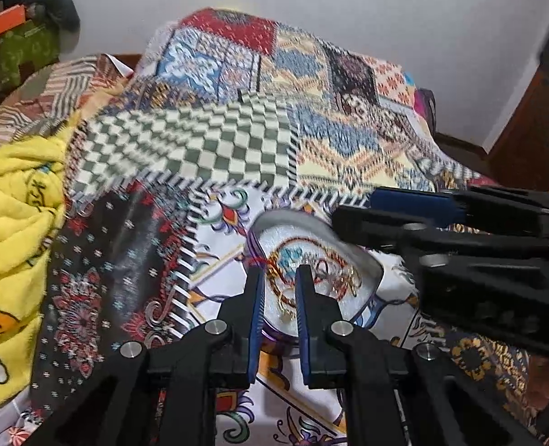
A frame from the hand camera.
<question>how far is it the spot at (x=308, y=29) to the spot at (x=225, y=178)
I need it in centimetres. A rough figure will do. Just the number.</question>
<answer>135</answer>
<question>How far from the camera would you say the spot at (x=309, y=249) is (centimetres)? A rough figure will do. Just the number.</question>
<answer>20</answer>
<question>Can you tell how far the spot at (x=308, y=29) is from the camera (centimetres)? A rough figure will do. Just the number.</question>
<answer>118</answer>
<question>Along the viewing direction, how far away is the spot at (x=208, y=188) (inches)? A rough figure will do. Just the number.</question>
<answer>9</answer>
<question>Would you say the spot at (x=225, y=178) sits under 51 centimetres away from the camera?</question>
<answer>yes</answer>
